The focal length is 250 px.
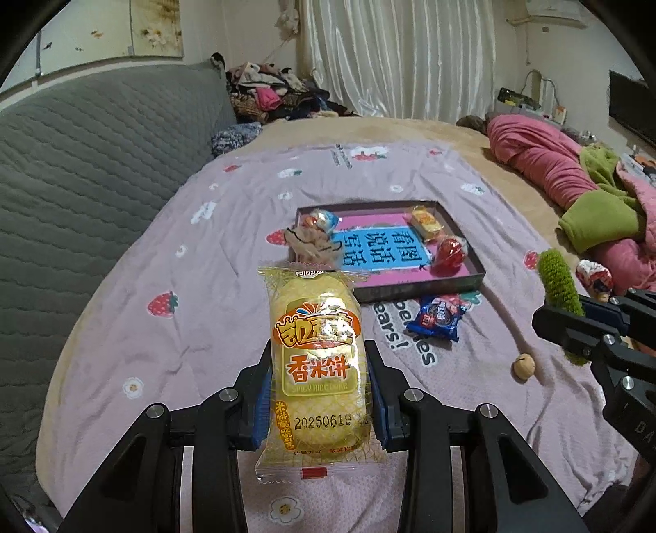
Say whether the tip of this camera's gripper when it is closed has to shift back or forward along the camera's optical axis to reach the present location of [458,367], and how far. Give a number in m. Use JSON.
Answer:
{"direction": "forward", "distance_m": 0.134}

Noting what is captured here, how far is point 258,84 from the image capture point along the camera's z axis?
4.520ft

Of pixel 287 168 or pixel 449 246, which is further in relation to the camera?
pixel 287 168

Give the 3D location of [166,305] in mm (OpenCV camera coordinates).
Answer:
(-263, 40, 362)

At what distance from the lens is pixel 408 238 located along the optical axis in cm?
45.3

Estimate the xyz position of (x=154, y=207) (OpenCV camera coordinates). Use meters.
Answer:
(-0.548, -0.238, 0.662)

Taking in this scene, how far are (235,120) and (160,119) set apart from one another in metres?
0.870

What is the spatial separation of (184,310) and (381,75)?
261.6 cm

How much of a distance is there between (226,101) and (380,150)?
1179 millimetres

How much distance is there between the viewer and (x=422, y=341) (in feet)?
0.993

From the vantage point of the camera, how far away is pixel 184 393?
0.263 metres

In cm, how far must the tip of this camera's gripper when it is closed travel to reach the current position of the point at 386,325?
22.2

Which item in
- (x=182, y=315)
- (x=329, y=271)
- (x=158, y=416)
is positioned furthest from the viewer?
(x=182, y=315)

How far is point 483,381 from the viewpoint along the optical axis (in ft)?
0.799

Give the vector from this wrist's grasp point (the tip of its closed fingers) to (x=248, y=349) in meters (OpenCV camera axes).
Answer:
(-0.098, 0.053, 0.179)

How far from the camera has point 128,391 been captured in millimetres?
249

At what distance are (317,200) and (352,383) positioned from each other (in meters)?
0.516

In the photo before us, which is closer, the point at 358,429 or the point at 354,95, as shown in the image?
the point at 358,429

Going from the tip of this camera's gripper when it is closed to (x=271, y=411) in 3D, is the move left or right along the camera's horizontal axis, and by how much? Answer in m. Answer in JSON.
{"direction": "left", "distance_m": 0.019}

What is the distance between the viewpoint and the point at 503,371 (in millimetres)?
247

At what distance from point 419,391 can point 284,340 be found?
5.5 centimetres

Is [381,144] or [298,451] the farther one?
[381,144]

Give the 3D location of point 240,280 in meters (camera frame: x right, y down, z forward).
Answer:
(-0.137, -0.001, 0.401)

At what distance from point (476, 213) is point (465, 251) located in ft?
0.703

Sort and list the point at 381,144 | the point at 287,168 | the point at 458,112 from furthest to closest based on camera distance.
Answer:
the point at 458,112 → the point at 381,144 → the point at 287,168

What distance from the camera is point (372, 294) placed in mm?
353

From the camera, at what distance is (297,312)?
105 millimetres
